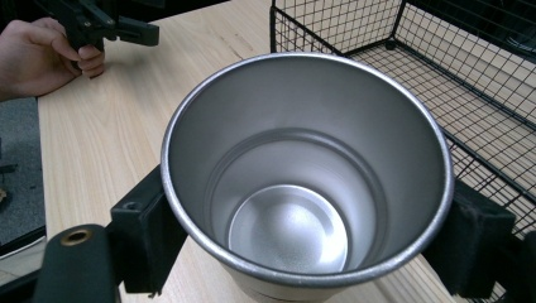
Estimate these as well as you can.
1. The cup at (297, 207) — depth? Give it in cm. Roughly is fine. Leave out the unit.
13
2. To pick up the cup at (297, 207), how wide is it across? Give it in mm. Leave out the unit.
67
